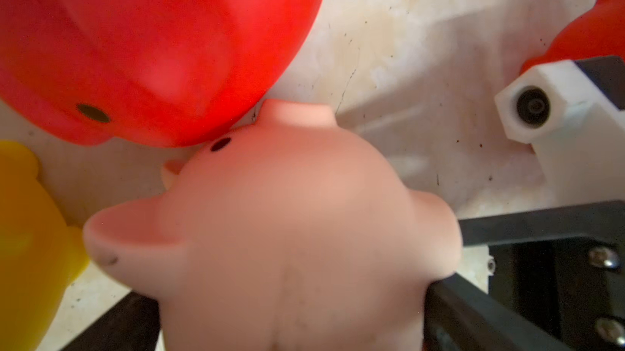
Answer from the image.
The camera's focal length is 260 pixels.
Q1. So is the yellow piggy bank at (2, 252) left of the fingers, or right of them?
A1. left

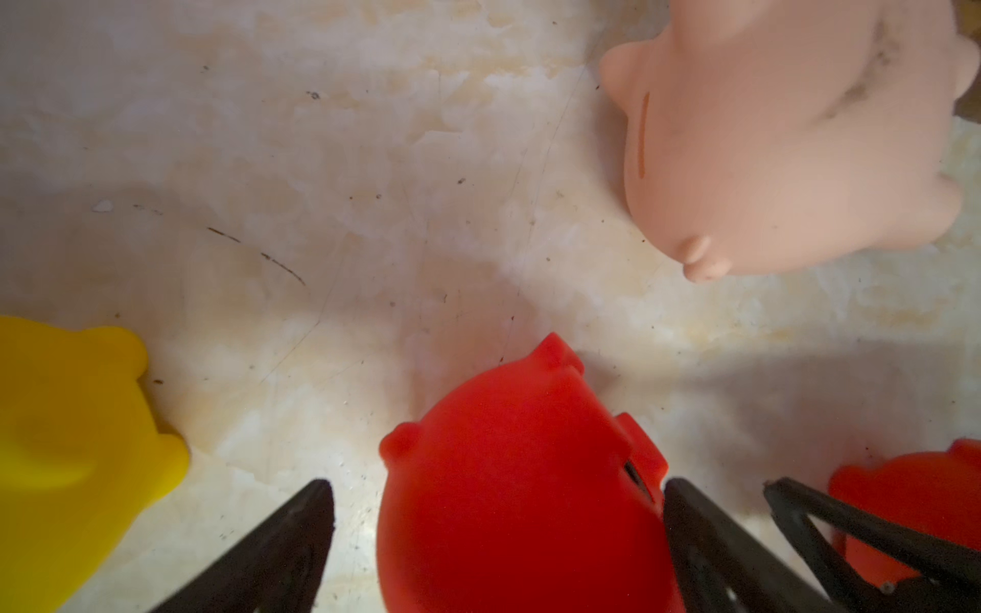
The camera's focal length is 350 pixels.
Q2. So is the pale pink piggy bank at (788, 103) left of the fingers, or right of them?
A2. right

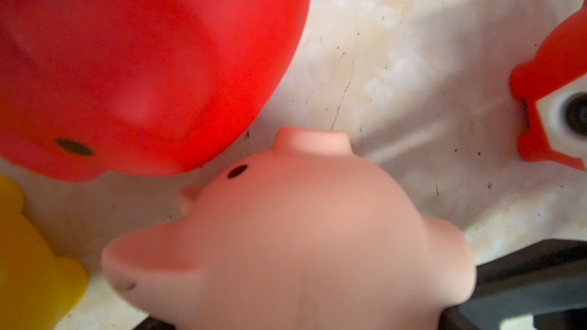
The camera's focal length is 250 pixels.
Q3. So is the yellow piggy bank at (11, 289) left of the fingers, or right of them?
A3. left

